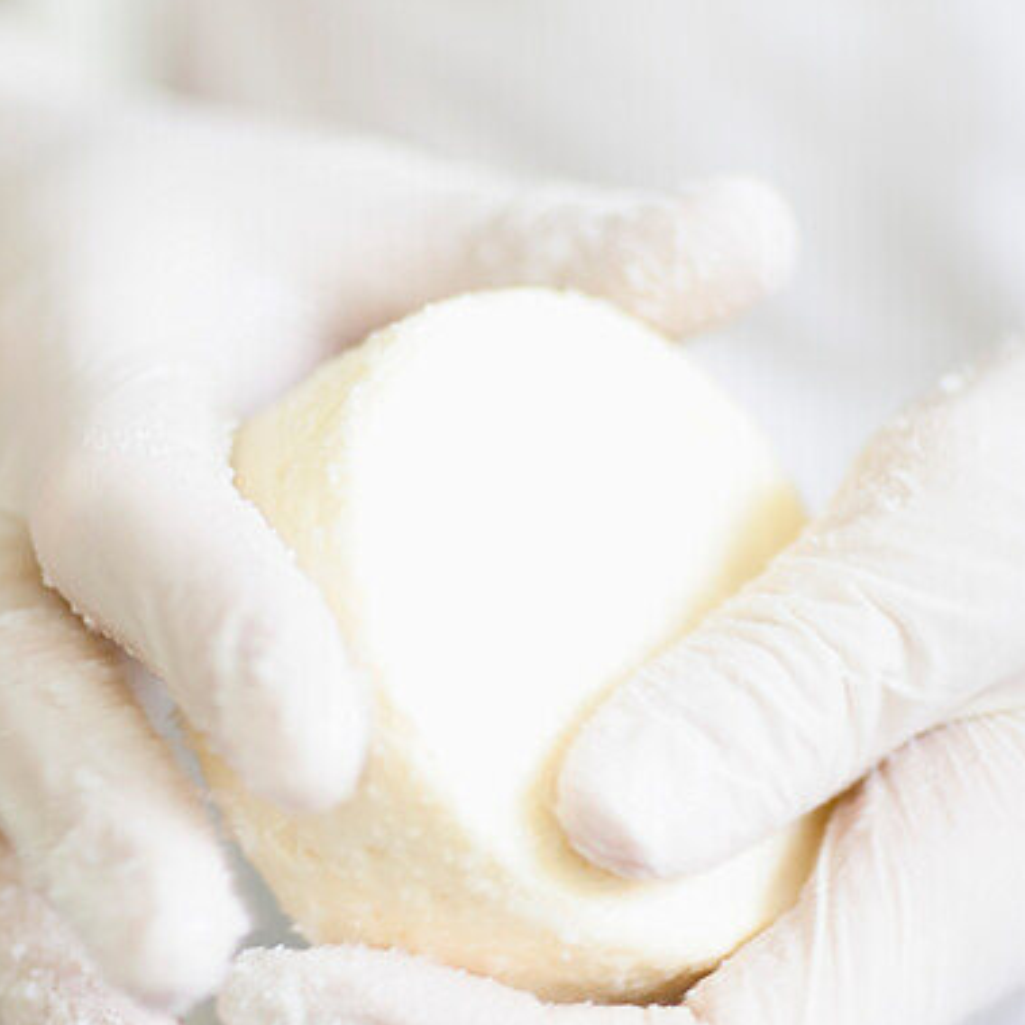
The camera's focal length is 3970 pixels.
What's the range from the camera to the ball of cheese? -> 42.3 cm
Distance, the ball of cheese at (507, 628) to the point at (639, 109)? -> 21.8 cm
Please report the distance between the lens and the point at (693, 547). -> 44.3 cm
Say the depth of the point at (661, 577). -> 43.7 cm
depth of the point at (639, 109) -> 62.0 cm
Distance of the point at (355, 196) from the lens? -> 49.2 cm
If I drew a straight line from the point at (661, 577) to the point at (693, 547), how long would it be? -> 0.8 cm
